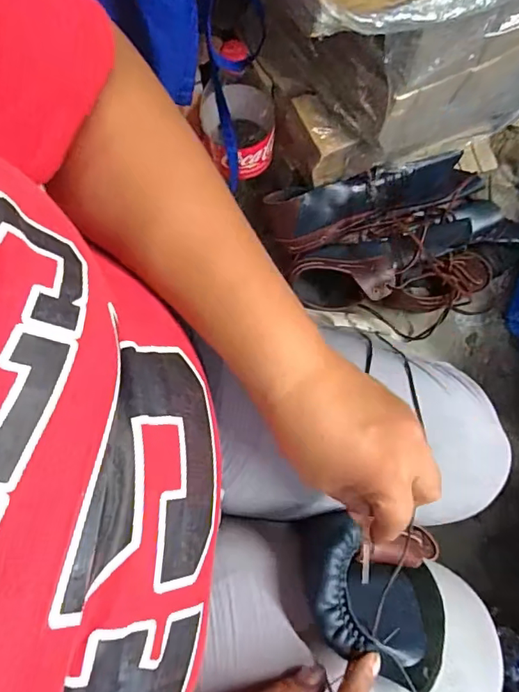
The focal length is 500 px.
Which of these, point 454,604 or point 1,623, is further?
point 454,604

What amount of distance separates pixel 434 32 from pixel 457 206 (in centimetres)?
36.9

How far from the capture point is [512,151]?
2.801 feet

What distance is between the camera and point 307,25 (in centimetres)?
41.2

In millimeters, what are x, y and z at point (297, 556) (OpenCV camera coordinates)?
(28, 152, 363)

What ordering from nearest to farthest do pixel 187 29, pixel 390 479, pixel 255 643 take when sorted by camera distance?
pixel 390 479, pixel 255 643, pixel 187 29

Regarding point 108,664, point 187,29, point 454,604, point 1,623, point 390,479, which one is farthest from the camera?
point 187,29

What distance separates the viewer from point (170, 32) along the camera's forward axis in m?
0.424

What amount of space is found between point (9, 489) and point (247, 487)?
229 millimetres

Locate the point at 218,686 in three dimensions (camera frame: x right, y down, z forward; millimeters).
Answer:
(-25, 210, 311)

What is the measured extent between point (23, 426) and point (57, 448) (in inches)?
0.50

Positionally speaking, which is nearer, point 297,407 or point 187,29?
point 297,407

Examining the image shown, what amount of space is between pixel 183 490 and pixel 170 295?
105 mm

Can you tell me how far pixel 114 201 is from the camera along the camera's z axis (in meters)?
0.267

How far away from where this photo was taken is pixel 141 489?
0.709 feet

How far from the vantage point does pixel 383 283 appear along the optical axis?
704 millimetres

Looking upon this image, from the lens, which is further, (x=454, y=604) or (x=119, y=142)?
(x=454, y=604)

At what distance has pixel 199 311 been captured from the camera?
0.272 metres

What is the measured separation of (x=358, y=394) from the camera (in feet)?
0.924

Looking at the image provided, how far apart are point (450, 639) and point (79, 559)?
0.954 ft

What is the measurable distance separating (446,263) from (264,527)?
49.3 cm

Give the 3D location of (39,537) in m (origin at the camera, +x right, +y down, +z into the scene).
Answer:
(-0.065, 0.057, 0.151)

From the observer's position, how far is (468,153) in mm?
809
